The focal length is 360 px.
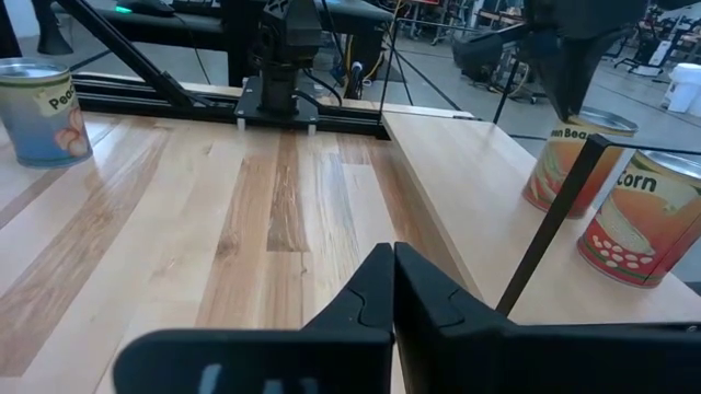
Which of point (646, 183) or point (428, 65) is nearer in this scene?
point (646, 183)

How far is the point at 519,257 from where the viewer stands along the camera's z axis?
0.302 metres

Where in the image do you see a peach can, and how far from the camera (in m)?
(44, 109), 0.351 m

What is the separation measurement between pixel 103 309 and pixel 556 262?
35.9cm

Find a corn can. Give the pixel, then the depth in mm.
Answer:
[646,220], 267 mm

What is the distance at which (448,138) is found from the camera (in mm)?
511

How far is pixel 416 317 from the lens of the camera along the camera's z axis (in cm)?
7.2

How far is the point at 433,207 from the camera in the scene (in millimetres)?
352

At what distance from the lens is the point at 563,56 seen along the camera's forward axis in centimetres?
29.8

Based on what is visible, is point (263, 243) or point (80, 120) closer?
point (263, 243)

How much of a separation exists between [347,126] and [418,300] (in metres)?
0.525

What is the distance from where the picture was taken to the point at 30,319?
238 mm

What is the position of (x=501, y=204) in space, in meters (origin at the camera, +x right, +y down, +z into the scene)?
(0.155, 0.004, 0.375)

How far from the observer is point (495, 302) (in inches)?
10.03

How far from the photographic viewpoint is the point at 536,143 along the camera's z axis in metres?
2.921

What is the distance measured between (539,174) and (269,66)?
0.384 metres

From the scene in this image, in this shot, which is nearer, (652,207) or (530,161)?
(652,207)

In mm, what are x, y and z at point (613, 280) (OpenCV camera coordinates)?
(216, 67, 293)

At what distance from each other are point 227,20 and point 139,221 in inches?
27.26
